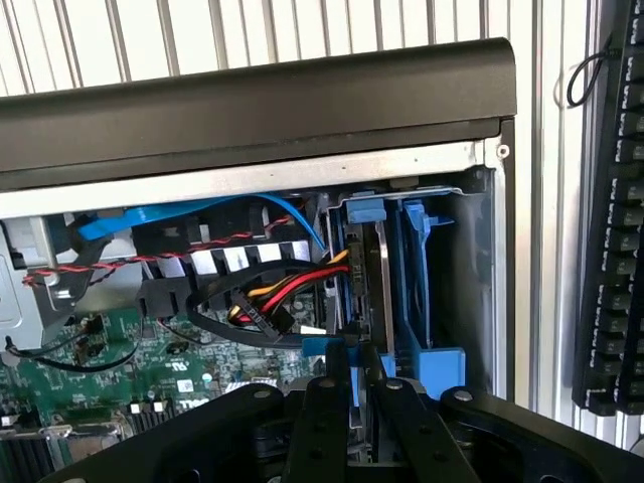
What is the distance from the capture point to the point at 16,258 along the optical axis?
243 millimetres

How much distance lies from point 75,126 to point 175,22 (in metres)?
0.201

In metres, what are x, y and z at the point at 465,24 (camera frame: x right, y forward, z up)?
(0.111, 0.304, 0.171)

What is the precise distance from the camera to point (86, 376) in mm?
351

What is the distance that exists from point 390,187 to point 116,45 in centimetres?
27.3

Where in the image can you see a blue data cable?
[153, 213]

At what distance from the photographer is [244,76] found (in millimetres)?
152

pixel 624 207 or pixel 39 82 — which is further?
pixel 39 82

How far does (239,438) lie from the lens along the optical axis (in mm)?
93

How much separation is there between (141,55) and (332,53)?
0.501 feet

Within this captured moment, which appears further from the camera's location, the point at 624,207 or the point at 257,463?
the point at 624,207

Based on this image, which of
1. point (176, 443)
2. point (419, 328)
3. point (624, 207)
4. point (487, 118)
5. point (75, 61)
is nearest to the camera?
point (176, 443)

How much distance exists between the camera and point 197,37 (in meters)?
0.310

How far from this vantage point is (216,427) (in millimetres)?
88

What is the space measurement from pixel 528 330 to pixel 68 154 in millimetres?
368

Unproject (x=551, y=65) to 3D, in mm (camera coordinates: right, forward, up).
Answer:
(180, 306, 141)

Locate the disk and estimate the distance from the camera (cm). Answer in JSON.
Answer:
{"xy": [368, 264], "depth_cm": 18.4}

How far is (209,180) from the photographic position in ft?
0.520

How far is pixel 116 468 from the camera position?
0.072m
